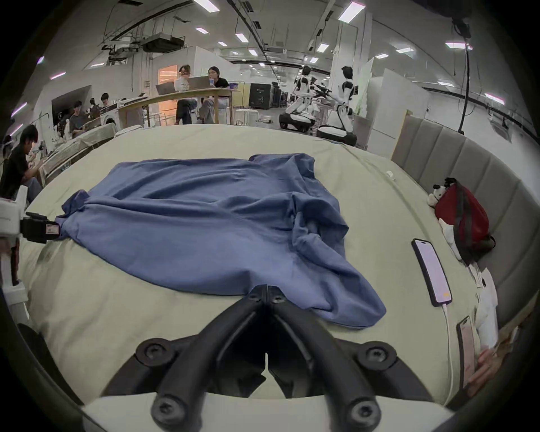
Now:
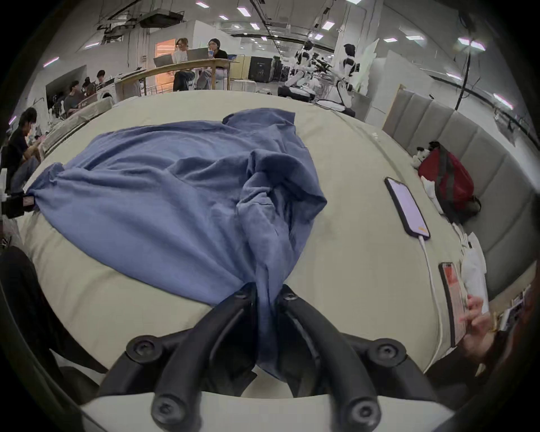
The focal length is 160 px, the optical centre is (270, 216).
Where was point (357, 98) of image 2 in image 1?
[357, 121]
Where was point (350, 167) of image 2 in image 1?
[380, 236]
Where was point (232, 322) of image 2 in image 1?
on the gripper
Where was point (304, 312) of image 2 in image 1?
on the gripper
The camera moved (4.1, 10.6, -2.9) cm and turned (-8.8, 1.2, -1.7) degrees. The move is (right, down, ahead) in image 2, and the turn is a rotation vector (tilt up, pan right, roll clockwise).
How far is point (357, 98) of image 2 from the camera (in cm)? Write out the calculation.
Match in image 1: (357, 121)
Lens distortion: too large to triangulate
Depth by eye ≈ 234.1 cm
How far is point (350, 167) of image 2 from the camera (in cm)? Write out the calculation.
Match in image 1: (380, 236)
Lens distortion: too large to triangulate
Depth by eye ≈ 29.7 cm
